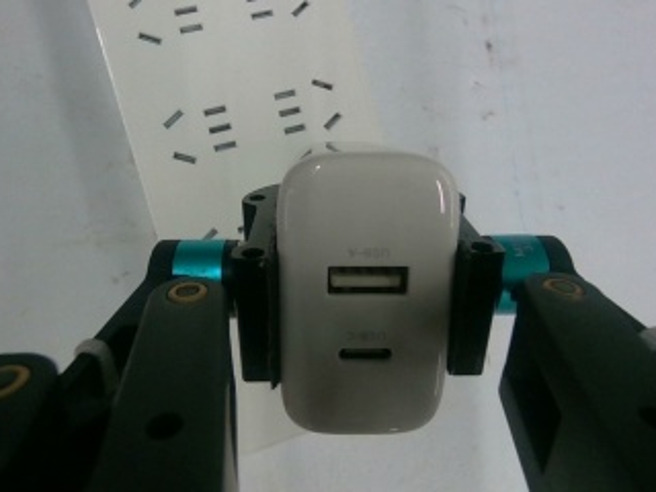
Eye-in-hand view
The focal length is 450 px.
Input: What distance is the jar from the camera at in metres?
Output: no jar visible
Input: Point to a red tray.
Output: no red tray visible
Input: Where in the image can you see a white USB charger?
Output: <365, 288>
Input: How far apart, point to point, are the spot at pixel <359, 298> and the spot at pixel <128, 322> in metres?
Output: 0.039m
